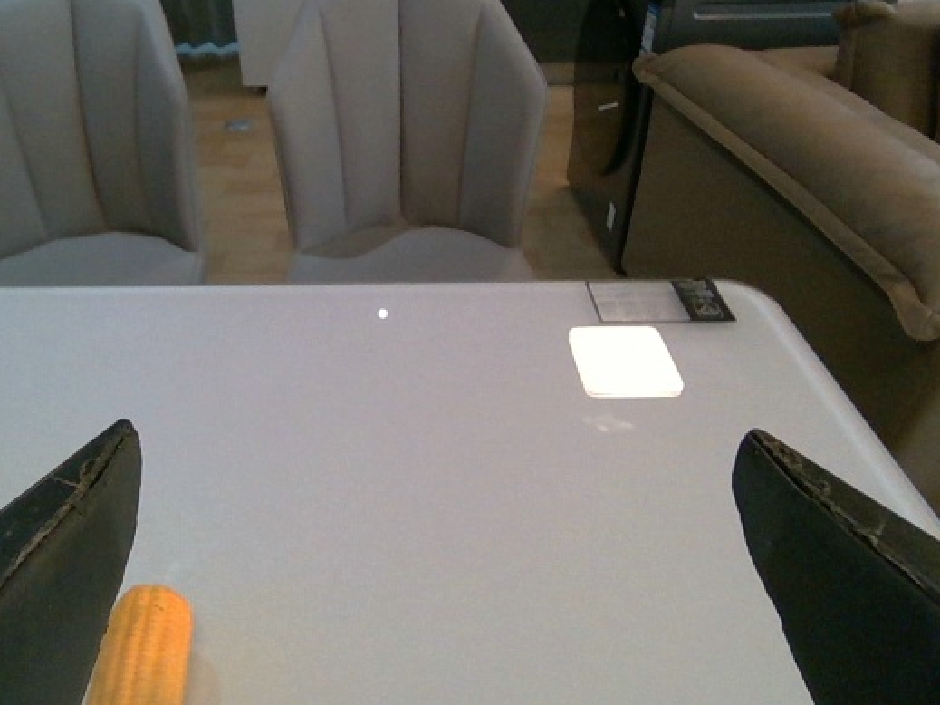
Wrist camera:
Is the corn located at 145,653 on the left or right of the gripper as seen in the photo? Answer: left
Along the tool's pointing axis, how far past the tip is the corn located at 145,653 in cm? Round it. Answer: about 16 cm
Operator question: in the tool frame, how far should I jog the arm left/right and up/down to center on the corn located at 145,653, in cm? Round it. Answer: left 13 cm, down 29 cm
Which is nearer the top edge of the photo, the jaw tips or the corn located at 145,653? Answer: the jaw tips
